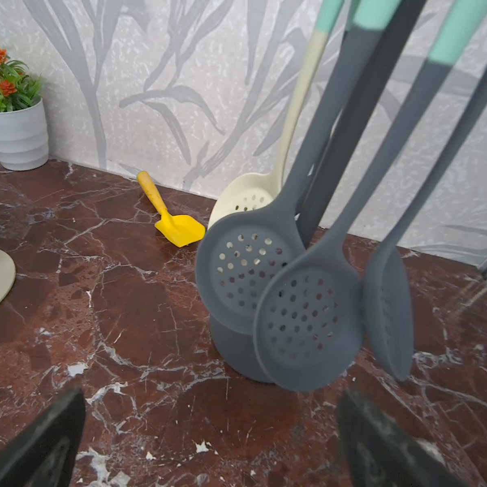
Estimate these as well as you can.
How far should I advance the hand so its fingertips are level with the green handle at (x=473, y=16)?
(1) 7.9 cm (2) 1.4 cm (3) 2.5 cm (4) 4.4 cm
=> (1) 7.9 cm
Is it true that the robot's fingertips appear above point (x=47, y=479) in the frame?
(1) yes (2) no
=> (1) yes
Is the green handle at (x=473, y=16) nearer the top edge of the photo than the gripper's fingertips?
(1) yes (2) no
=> (1) yes
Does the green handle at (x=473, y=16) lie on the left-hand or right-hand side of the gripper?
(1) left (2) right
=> (2) right
